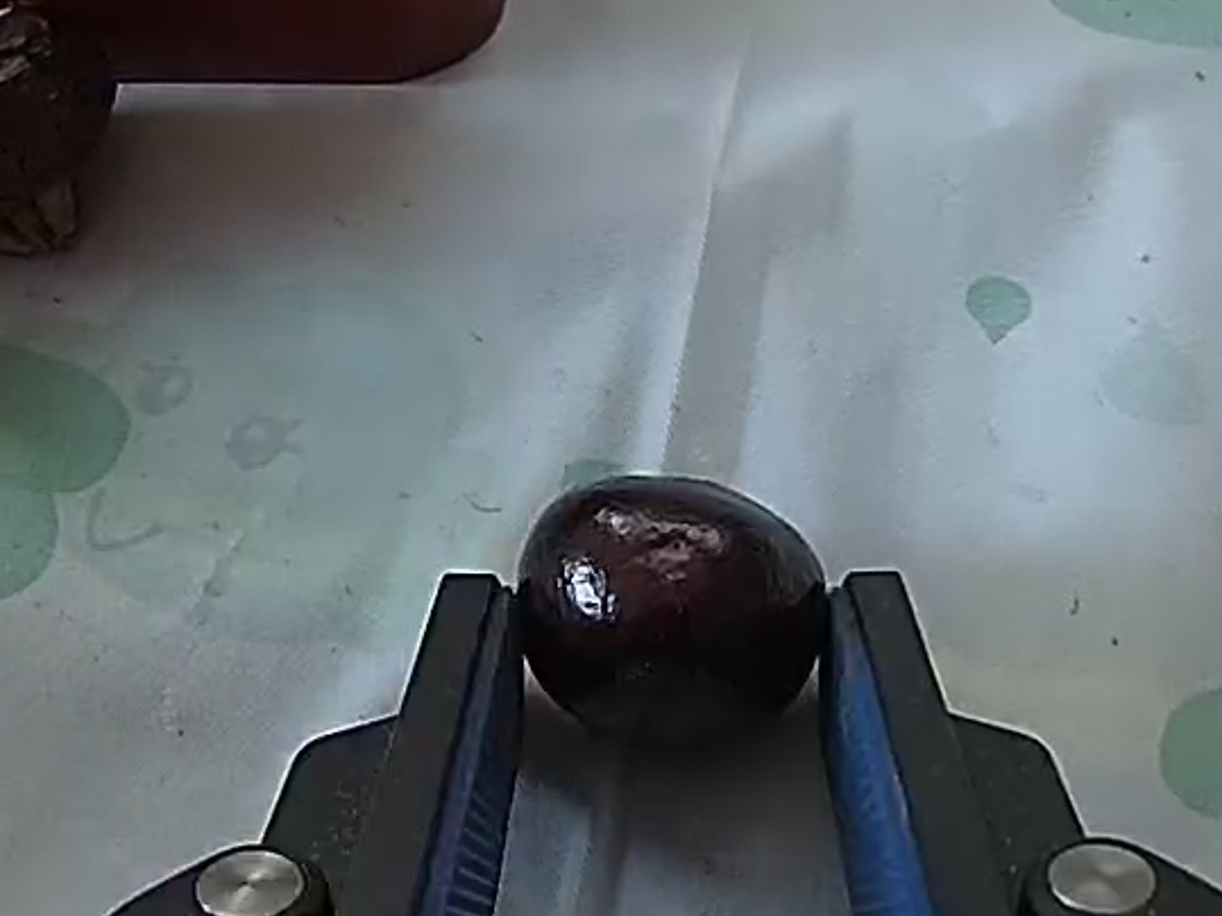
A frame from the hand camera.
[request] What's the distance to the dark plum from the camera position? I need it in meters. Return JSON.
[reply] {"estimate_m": 0.112}
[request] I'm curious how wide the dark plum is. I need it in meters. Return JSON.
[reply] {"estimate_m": 0.026}
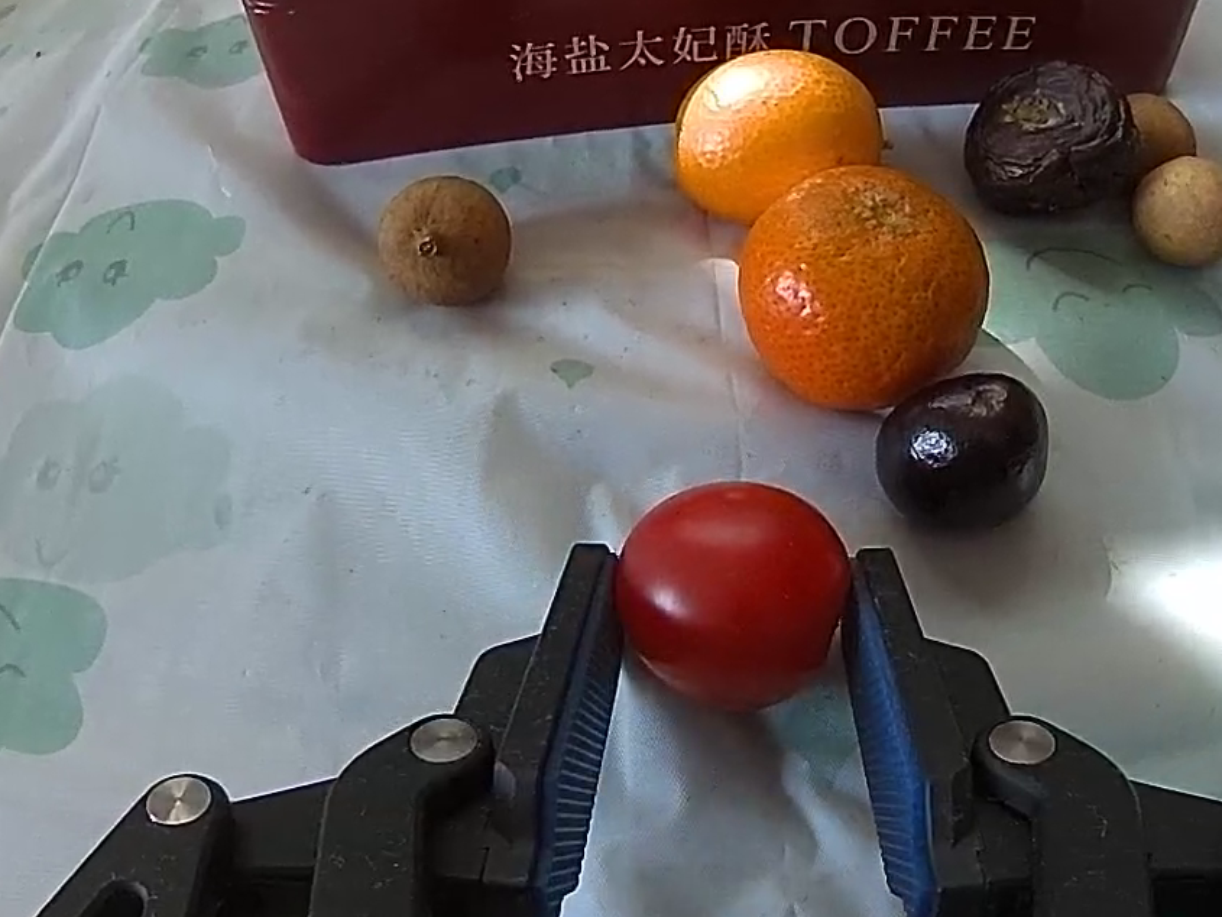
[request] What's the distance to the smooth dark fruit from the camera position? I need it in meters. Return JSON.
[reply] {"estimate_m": 0.128}
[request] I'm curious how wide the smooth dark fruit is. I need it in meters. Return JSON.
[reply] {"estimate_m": 0.027}
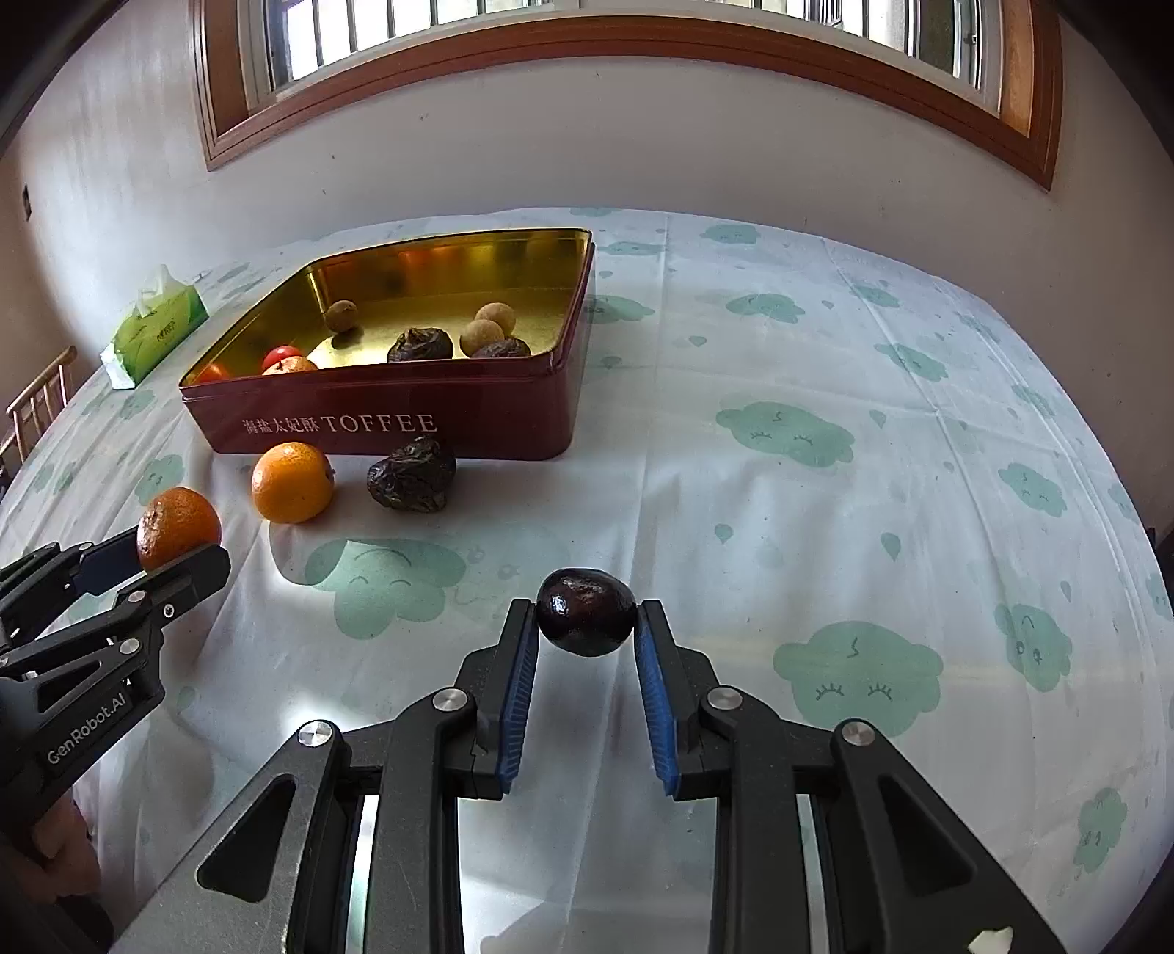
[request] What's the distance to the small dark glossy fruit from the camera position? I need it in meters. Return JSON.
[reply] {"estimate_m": 0.110}
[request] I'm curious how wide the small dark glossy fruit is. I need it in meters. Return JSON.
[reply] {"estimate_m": 0.026}
